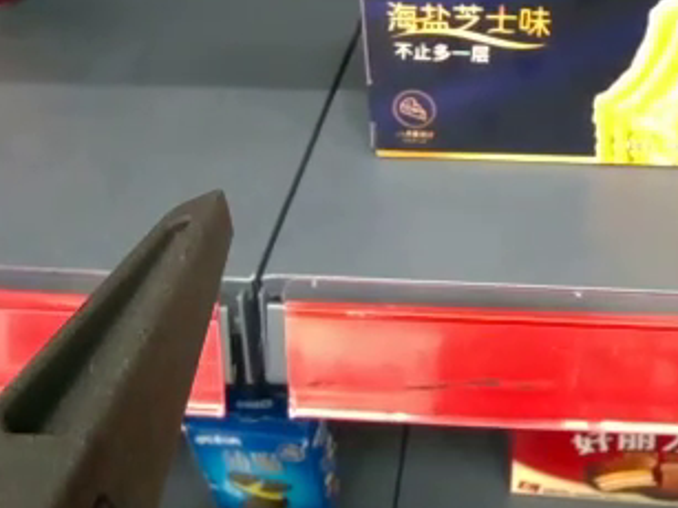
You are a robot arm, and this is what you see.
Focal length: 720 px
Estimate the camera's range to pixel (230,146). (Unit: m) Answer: 0.328 metres or so.
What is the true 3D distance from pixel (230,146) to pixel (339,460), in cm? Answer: That's roughly 44.3 centimetres.
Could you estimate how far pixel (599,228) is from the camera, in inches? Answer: It's 10.4 inches away.
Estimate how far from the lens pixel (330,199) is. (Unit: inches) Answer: Its depth is about 11.5 inches.
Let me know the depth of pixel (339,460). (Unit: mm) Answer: Approximately 696 millimetres.
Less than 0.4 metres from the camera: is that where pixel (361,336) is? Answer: yes
